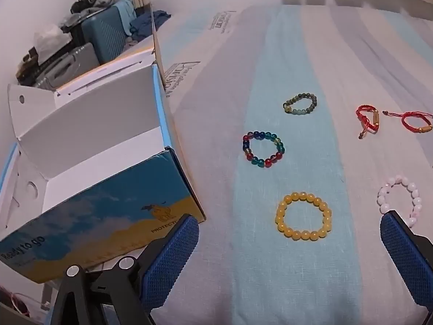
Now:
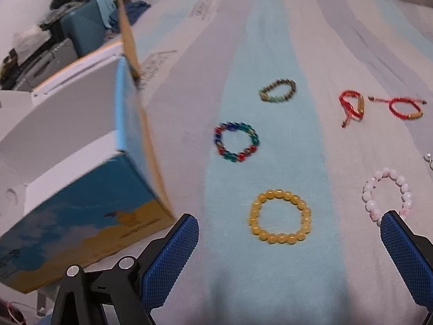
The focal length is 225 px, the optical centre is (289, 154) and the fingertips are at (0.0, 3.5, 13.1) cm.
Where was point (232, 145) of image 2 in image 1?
[259, 151]
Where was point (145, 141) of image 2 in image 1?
[177, 144]
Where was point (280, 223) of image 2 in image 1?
[303, 222]
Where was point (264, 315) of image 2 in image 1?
[286, 306]
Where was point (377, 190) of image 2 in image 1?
[390, 195]
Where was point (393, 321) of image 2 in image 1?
[404, 315]
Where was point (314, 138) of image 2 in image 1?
[334, 147]
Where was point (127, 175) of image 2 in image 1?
[170, 171]
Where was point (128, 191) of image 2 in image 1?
[168, 186]
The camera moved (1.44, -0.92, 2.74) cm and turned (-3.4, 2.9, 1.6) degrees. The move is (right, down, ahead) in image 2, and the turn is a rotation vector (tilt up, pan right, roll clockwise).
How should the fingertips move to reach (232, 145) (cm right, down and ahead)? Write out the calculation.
Match in image 1: (259, 151)
Lens distortion: small
Without the rotation = (259, 151) rotated by (3.4, -2.9, -1.6) degrees = (247, 139)
Shift in x = 247 - 232 = 15 px
Pixels from centre = 247 - 289 = -42 px
Depth = (focal length × move right - pixels from centre × move ahead) / shift = (225 × 1.44 - (-42) × 2.74) / 15 = (324 - (-115.08)) / 15 = 439.08 / 15 = 29.3 cm
Right of the camera ≈ -7.6 cm
Down from the camera ≈ -1.3 cm
Offset = (right, down, depth) - fingertips = (-7.6, -1.3, 29.3) - (0.0, 3.5, 13.1) = (-7.6, -4.8, 16.2) cm
If I closed now, would that point be between the fingertips? no
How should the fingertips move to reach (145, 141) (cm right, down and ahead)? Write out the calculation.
Match in image 1: (177, 144)
Lens distortion: too large to triangulate
Depth ≈ 23.8 cm
Right of the camera ≈ -18.0 cm
Down from the camera ≈ -1.6 cm
Offset = (right, down, depth) - fingertips = (-18.0, -1.6, 23.8) - (0.0, 3.5, 13.1) = (-18.0, -5.1, 10.7) cm
If I closed now, would that point be between the fingertips? no
